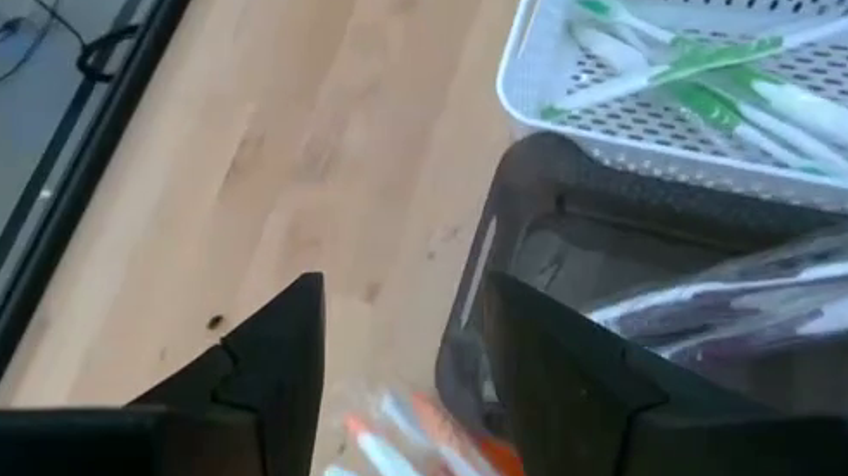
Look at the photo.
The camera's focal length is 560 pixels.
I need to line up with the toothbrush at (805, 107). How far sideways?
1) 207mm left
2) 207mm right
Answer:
2
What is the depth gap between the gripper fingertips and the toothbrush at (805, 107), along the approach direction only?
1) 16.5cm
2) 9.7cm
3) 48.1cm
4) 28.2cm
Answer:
1
